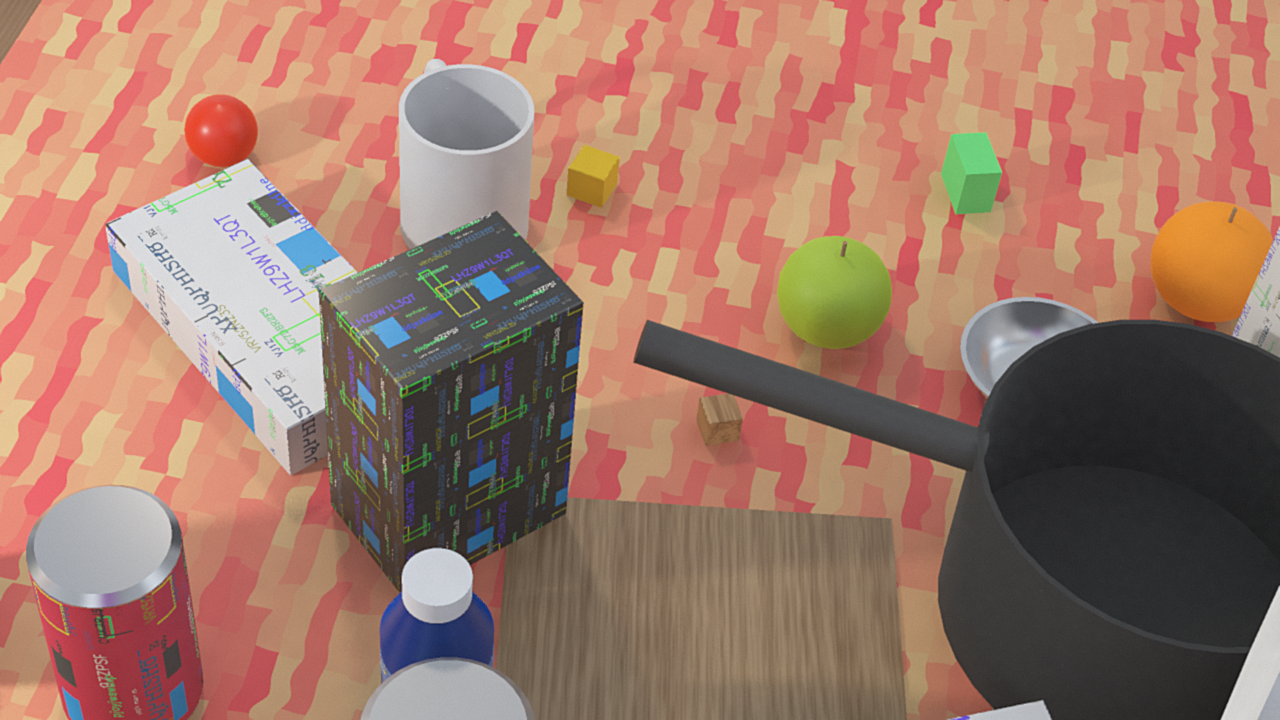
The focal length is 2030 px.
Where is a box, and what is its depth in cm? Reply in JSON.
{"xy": [239, 299], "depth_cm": 108.9}
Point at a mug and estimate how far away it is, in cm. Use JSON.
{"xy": [463, 124], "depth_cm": 118.1}
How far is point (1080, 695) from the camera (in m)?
0.946
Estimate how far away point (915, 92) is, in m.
1.306
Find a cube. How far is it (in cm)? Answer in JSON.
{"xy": [592, 176], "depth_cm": 119.8}
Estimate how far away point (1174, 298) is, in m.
1.165
